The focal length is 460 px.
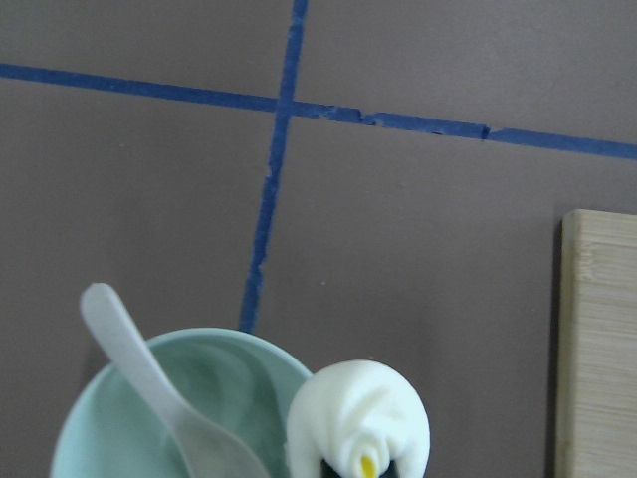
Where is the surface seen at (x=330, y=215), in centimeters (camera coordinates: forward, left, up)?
(28.2, -0.7, 1.3)

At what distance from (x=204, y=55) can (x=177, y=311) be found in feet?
0.548

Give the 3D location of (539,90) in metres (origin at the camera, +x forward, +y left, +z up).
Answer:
(0.293, -0.140, 0.094)

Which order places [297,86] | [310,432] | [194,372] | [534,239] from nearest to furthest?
[310,432] → [194,372] → [534,239] → [297,86]

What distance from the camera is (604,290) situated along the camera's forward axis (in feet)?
0.831

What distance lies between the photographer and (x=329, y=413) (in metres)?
0.157

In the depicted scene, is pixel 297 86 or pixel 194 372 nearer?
pixel 194 372

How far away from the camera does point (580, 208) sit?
278mm

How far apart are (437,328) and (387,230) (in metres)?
0.064

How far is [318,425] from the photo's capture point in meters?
0.158

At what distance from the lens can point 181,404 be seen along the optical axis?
0.242 m

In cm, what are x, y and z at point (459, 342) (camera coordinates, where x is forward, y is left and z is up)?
(26.6, -8.1, -6.0)

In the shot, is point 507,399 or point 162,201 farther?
point 162,201

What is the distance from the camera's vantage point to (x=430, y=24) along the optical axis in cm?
30.4

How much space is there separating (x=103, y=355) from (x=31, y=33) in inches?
8.77

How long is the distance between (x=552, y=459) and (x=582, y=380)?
0.156 ft

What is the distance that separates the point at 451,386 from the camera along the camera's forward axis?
26.2 cm

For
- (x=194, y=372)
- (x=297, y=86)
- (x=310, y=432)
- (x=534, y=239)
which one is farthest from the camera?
(x=297, y=86)

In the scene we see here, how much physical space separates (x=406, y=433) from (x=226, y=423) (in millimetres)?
132

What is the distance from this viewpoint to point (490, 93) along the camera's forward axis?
0.293 metres

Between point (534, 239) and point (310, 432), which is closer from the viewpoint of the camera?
point (310, 432)

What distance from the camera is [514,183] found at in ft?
0.926

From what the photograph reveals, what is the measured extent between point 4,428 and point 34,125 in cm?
18.6
